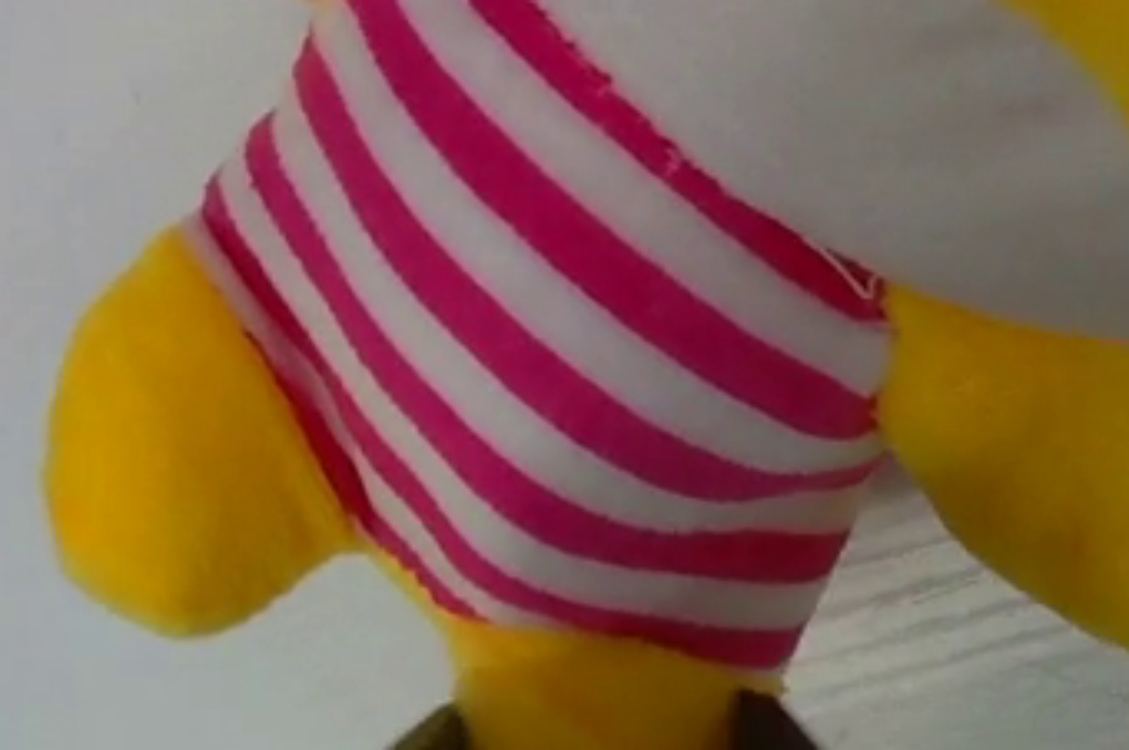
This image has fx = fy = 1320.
Tell me if the pink-and-white striped shirt would slide into a 12 cm opening without touching the sides. (yes/no)

Yes

If you stretched a string from the toy at 695,51 straight to the pink-and-white striped shirt at 586,386, how long would it be? (Unit: centimeters) Answer in a sentence.

I get 3.2 cm.

